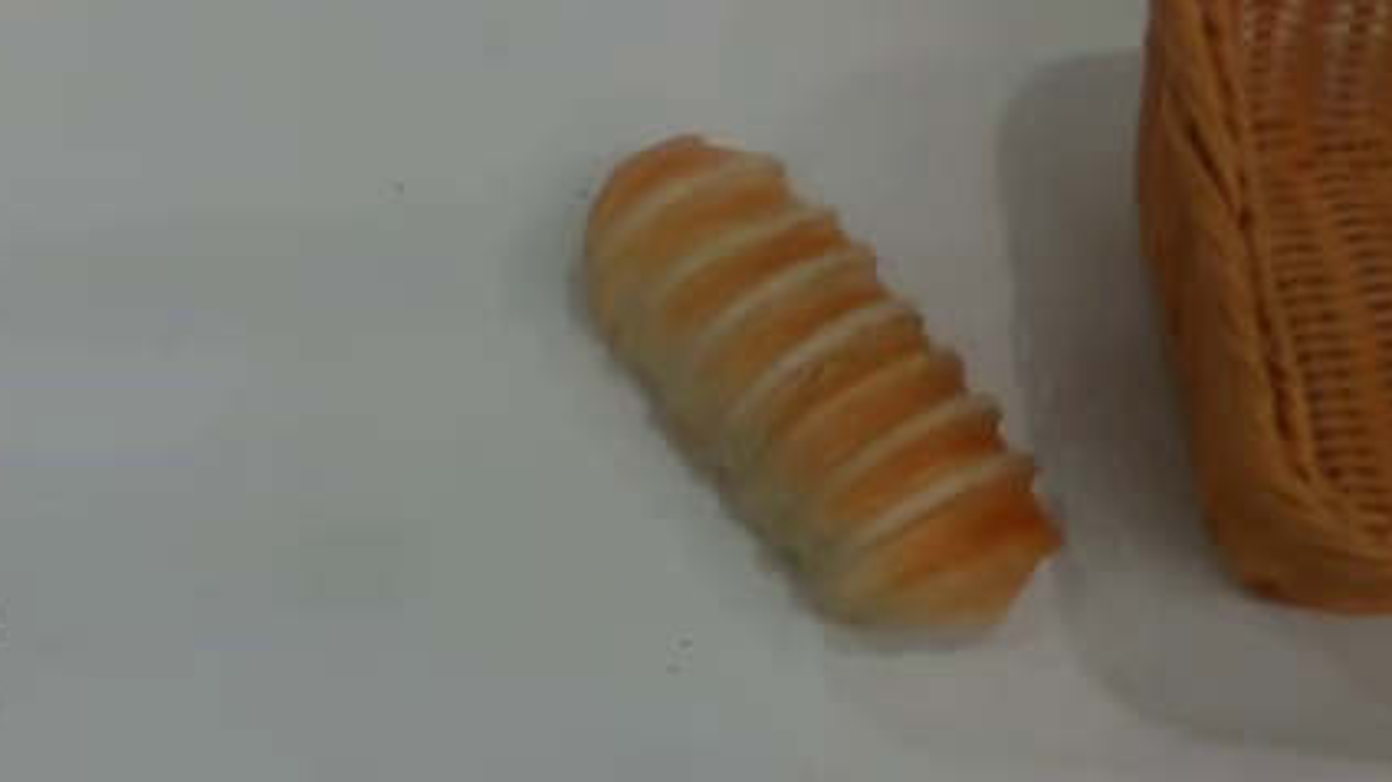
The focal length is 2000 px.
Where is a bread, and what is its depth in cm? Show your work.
Pixel: (812, 379)
Endpoints: (622, 162), (997, 619)
Apparent size = sqrt((997 - 622)^2 + (619 - 162)^2) = 591 px
Physical size: about 14.7 cm
Depth = focal length * physical size / apparent size = 2000 * 14.7 / 591 = 49.7 cm
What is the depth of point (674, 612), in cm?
49.1
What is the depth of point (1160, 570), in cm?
50.0
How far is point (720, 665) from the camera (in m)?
0.485
